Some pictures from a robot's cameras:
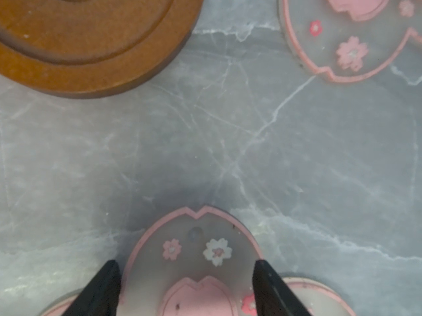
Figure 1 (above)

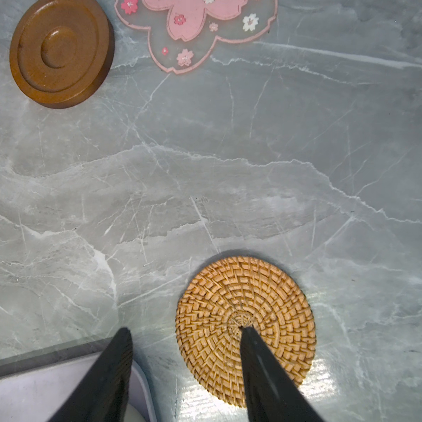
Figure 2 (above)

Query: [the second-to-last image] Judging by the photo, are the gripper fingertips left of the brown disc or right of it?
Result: right
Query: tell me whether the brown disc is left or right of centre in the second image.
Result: left
